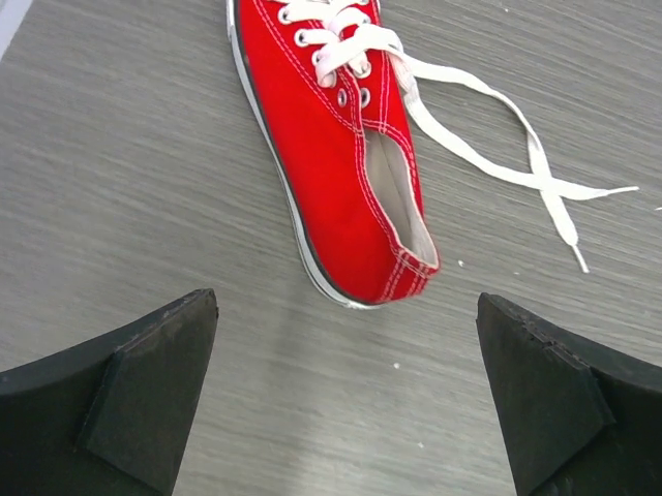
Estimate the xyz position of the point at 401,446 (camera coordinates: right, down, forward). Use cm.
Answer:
(4.0, 11.1, 24.6)

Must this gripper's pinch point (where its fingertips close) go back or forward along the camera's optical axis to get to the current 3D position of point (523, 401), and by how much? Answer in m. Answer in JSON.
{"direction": "back", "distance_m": 0.042}

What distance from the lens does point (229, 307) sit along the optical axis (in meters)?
0.252

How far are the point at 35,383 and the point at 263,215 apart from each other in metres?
0.192

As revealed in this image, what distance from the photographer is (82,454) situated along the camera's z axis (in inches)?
3.06

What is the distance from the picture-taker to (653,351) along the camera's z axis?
0.271m

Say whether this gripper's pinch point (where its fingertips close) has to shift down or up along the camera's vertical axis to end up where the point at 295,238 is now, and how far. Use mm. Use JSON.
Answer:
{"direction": "up", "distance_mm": 24}

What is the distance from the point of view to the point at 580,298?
0.896 ft

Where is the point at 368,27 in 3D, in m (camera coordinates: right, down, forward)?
(0.019, -0.112, 0.225)

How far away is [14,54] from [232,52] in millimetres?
123

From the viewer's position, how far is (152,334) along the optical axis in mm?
107

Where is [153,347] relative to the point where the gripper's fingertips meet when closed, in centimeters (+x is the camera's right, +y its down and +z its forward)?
(-4.5, 0.4, -4.5)

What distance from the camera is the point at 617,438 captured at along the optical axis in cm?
6.9

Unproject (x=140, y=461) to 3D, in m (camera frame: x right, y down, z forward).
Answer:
(-0.041, 0.046, 0.097)

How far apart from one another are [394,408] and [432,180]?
0.139 m

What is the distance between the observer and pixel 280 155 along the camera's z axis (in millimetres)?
244

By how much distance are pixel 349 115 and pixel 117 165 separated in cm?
13.7

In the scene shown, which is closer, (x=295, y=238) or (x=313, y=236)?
(x=313, y=236)

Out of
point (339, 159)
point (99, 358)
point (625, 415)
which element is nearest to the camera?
point (625, 415)

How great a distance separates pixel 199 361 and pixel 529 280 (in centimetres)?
21.3

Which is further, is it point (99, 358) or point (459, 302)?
point (459, 302)

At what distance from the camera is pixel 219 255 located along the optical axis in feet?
0.841

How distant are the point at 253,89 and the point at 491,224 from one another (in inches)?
6.46

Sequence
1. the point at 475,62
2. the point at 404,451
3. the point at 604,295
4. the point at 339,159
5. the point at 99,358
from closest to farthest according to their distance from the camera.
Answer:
the point at 99,358 → the point at 339,159 → the point at 404,451 → the point at 604,295 → the point at 475,62

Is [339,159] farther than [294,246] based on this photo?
No

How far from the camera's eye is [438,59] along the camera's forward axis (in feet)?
0.968

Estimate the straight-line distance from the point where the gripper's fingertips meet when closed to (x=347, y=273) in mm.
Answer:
69
